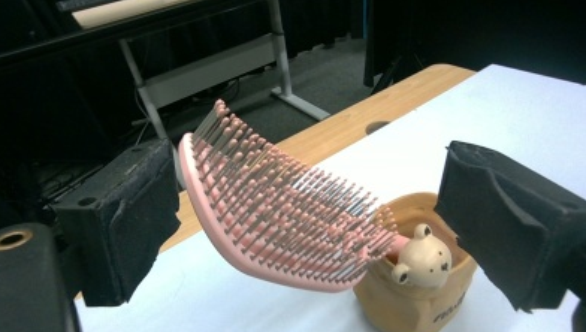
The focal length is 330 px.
please estimate depth for the tan pot seen at 416,305
A: 0.317 meters
B: 0.503 meters
C: 0.200 meters
D: 0.799 meters
C
What's the distance to the spot at 513,151 from the camera position?
A: 0.378 meters
B: 1.220 meters
C: 0.825 meters
D: 0.558 meters
A
What's the depth to the spot at 540,9?
A: 1.908 meters
B: 0.242 meters
C: 0.959 meters
D: 0.482 meters
C
Quick sanity check: the spot at 229,244 more than 0.2 meters out from the camera?
A: No
B: Yes
A
Okay, the spot at 325,256 versus the spot at 187,156: which one's closer to the camera?
A: the spot at 325,256
B: the spot at 187,156
B
